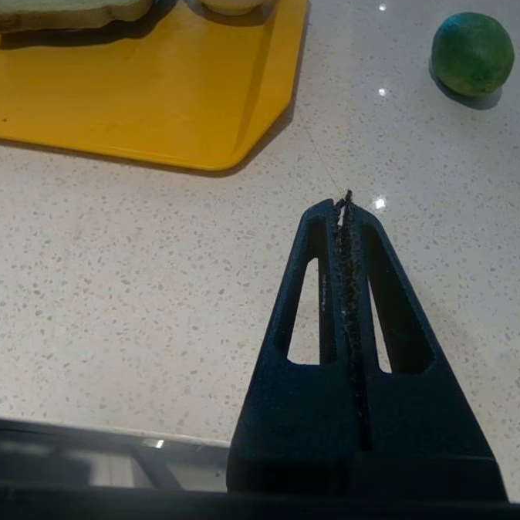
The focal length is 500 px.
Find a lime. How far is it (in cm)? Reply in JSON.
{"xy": [471, 42], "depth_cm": 41.1}
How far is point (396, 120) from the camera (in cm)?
42.7
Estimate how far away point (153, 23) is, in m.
0.464
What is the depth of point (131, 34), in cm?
45.3
